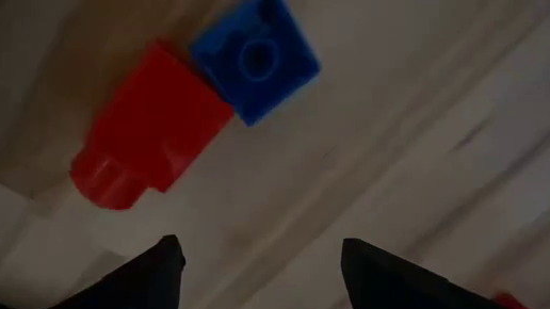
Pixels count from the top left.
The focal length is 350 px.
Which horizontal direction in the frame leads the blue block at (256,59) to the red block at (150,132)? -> left
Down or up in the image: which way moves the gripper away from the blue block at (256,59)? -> down
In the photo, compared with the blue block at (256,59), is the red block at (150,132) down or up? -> down
